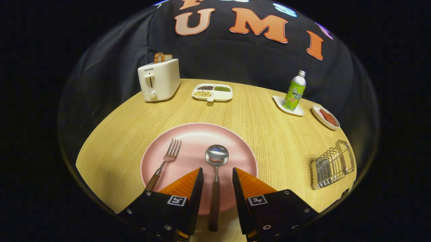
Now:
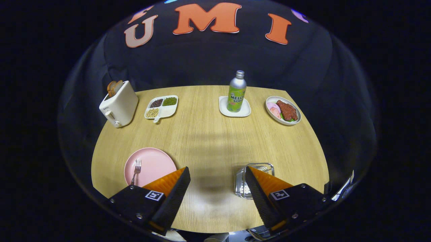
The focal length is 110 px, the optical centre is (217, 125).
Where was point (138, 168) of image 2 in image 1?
[173, 153]
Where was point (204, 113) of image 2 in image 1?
[263, 106]
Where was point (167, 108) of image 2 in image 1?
[221, 93]
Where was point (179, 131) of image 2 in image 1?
[240, 116]
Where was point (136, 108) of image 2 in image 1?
[178, 88]
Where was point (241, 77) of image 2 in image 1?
[303, 76]
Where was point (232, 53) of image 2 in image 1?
[280, 61]
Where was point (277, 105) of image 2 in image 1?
[320, 112]
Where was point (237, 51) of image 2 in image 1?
[284, 60]
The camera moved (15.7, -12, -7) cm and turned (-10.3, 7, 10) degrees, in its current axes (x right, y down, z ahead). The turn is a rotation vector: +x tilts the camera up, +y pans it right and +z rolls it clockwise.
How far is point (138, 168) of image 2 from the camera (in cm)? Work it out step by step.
Same point in image 1: (173, 153)
Lens distortion: too large to triangulate
Estimated depth ~ 26.7 cm
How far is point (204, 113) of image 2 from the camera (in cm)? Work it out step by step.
Same point in image 1: (263, 106)
Lens distortion: too large to triangulate
Estimated depth ~ 44.8 cm
